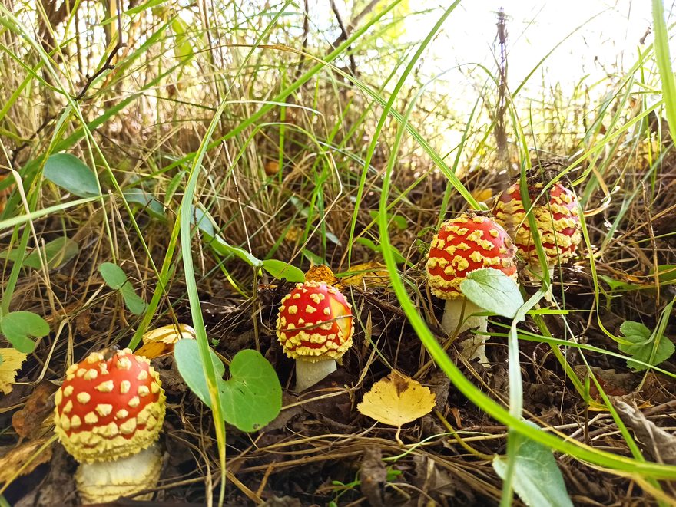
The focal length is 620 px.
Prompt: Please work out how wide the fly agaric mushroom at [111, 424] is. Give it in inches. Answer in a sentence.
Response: The fly agaric mushroom at [111, 424] measures 1.8in across.

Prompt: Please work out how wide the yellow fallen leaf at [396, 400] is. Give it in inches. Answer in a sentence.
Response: The yellow fallen leaf at [396, 400] measures 1.5in across.

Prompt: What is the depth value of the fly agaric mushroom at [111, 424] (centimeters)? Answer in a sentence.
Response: The depth of the fly agaric mushroom at [111, 424] is 25.1cm.

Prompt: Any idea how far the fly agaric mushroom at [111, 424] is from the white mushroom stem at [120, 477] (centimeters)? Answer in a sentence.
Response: The distance of the fly agaric mushroom at [111, 424] from the white mushroom stem at [120, 477] is about 3.2cm.

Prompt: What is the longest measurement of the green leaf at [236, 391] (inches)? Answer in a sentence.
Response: The longest side of the green leaf at [236, 391] is approximately 2.1in.

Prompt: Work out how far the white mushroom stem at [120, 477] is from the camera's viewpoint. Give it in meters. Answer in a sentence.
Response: The white mushroom stem at [120, 477] appears at a camera distance of 0.267m.

